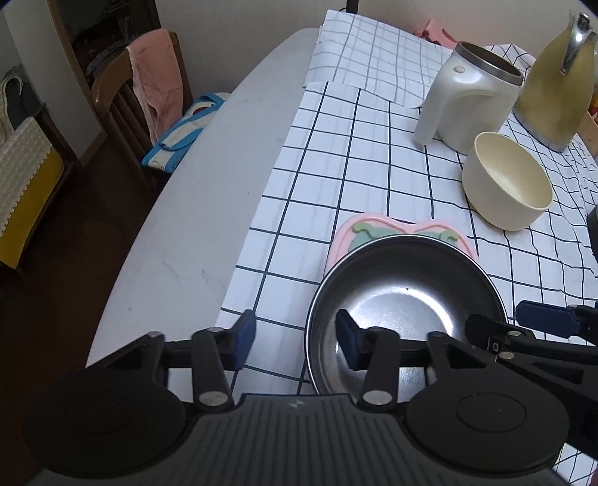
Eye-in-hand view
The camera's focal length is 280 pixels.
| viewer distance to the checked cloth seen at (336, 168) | 27.8 cm |
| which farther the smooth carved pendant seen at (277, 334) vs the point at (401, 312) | no smooth carved pendant visible |
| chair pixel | (123, 97) |
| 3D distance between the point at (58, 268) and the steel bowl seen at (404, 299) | 148.2 cm |
